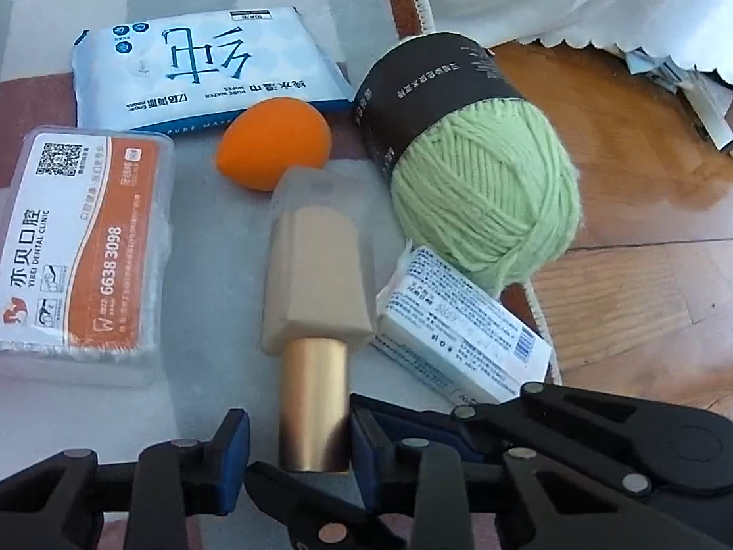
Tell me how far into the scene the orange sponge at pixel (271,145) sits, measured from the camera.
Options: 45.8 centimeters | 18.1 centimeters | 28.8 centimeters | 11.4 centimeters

18.1 centimeters

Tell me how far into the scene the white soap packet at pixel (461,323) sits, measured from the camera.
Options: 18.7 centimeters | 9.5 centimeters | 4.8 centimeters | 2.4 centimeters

18.7 centimeters

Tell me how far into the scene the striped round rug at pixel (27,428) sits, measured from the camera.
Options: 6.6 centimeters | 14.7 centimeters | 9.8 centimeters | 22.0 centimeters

14.7 centimeters

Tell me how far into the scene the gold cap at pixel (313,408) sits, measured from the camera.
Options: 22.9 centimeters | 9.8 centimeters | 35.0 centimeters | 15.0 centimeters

15.0 centimeters

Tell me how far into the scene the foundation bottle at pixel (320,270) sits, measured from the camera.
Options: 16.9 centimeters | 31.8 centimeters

16.9 centimeters

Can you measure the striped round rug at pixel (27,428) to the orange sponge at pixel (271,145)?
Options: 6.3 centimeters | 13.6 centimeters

13.6 centimeters

